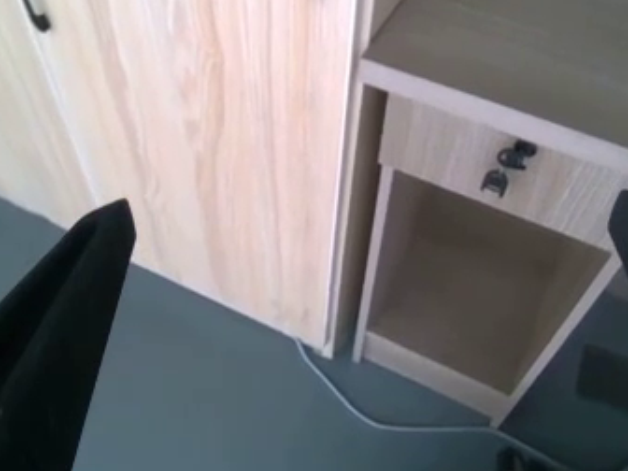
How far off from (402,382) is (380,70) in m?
0.723

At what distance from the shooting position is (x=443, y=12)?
0.637 m

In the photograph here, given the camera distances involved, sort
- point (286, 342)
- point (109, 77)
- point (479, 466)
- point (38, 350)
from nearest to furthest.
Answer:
point (38, 350)
point (109, 77)
point (479, 466)
point (286, 342)

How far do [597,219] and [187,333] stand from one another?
2.729 ft

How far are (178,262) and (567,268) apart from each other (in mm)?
655

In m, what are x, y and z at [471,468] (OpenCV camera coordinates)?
(0.276, 0.408, 1.055)

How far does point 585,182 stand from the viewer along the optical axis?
0.582 meters

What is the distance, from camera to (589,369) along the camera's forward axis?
3.734ft

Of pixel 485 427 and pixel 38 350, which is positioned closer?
pixel 38 350

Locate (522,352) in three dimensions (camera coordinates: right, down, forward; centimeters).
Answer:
(36.0, 20.3, 104.7)

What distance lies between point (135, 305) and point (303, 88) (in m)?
0.751

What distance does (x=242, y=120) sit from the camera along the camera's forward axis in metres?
0.736

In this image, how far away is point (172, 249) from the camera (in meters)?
1.076

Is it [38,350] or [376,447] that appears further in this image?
[376,447]

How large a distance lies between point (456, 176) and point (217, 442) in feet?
2.265

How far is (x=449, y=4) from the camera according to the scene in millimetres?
646

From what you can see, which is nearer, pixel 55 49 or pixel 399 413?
pixel 55 49

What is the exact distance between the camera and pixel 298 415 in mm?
1112

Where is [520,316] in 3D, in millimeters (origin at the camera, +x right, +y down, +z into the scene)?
(371, 148, 1090)

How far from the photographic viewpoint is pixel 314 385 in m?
1.148

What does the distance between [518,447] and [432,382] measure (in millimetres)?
185

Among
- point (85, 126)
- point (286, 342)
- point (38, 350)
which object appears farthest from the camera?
point (286, 342)

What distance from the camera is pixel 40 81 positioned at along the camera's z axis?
2.901 feet
